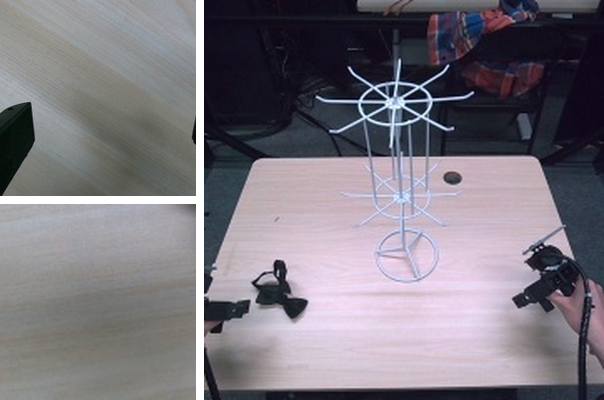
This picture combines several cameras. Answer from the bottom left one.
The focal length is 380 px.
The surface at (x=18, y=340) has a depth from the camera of 164 millimeters.
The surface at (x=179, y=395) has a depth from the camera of 157 millimeters.
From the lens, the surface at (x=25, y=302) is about 165 millimeters away.
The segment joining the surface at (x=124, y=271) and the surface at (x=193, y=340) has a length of 41 millimeters.
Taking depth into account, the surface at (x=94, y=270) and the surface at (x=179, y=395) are 63 millimeters apart.
